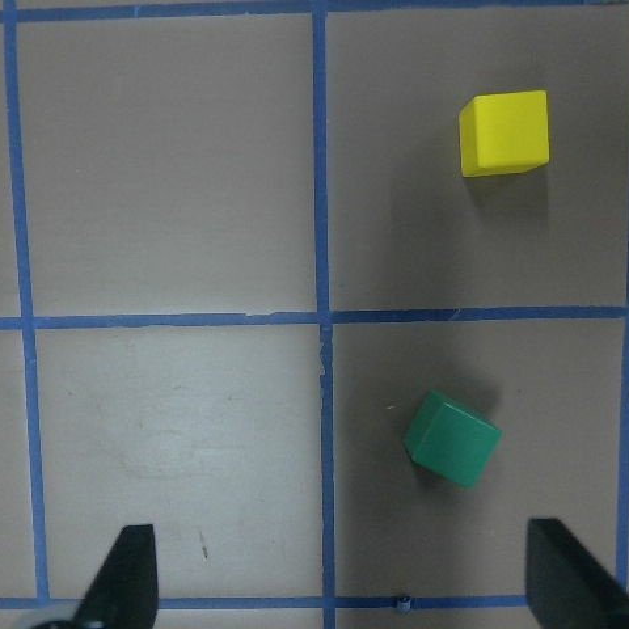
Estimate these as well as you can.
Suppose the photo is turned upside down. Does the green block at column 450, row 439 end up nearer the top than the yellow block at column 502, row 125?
Yes
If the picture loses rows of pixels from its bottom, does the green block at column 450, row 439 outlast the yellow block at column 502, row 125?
No
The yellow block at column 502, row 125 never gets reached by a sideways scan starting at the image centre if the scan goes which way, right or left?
Left
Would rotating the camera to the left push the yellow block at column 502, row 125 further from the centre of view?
Yes
